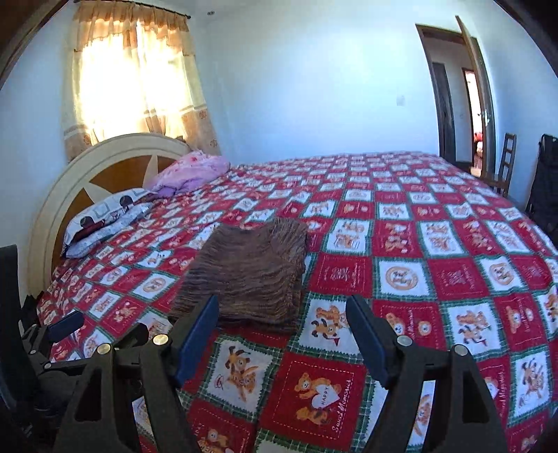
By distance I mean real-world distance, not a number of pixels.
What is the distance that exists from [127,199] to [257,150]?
73.69 inches

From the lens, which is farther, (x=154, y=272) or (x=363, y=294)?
(x=154, y=272)

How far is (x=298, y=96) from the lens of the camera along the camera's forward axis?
79.68 inches

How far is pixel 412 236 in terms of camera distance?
37.0 centimetres

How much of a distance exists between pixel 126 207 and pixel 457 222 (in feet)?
4.374

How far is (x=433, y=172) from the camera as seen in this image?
68.9 cm

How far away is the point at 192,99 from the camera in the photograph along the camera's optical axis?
1.687 metres

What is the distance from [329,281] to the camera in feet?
1.028

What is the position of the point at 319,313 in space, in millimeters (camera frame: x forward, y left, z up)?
(262, -49, -96)

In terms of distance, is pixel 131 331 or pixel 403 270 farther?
pixel 403 270

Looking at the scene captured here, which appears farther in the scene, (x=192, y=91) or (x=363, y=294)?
(x=192, y=91)

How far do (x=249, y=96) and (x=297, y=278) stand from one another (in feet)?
8.589

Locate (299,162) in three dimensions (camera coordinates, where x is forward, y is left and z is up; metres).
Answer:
(1.341, -0.117, 0.503)

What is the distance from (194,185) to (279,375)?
4.131 ft

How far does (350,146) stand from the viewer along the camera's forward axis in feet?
6.973

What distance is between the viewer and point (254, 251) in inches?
14.84

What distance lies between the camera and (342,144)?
214.0 centimetres
